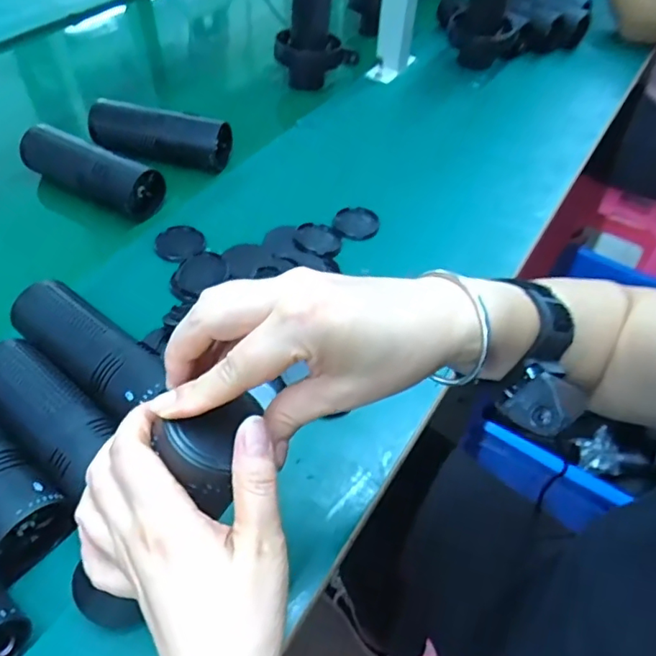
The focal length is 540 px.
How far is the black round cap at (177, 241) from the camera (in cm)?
55.6
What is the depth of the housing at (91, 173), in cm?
59.5
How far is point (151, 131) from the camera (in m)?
0.62
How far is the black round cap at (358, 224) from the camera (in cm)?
59.6
